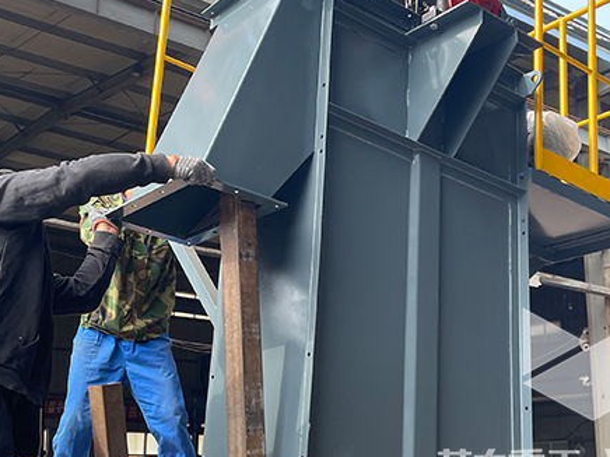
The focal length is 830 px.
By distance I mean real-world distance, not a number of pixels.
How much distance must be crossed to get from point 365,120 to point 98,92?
12.6 metres

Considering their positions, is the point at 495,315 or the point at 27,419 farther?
the point at 495,315

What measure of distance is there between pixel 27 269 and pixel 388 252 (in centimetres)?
160

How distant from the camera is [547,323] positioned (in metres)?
27.7

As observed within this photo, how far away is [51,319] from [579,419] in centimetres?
2734

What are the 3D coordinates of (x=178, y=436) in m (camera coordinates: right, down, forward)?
(-0.67, 1.11, 4.45)

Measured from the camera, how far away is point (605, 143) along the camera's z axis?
14279 mm

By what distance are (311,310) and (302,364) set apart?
0.22m

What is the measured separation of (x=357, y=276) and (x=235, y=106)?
91cm

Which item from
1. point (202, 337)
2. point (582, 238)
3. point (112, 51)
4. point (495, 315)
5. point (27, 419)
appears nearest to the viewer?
point (27, 419)

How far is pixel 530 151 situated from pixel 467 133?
608mm

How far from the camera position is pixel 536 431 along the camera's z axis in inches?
1155

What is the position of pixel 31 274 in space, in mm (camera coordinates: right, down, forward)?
(-977, 165, 2997)

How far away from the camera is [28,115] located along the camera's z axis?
1682 cm

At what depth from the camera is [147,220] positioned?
3.76m

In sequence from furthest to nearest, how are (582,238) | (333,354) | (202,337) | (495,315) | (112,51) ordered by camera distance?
(202,337) → (112,51) → (582,238) → (495,315) → (333,354)

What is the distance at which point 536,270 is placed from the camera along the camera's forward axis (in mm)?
5838

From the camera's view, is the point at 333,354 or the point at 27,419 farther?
the point at 333,354

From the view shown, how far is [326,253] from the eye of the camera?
3.56 m

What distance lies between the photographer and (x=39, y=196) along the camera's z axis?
2922mm

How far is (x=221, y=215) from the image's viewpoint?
343 centimetres

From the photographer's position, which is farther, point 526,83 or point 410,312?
point 526,83

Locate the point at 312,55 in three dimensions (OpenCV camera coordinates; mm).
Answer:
(35, -786, 3773)
